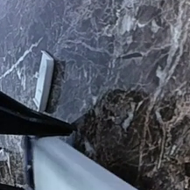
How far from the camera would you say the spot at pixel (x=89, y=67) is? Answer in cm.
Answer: 19.2
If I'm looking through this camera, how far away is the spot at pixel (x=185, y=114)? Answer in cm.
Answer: 11.8
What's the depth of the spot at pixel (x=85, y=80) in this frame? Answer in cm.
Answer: 19.7
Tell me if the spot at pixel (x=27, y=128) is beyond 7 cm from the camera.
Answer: yes
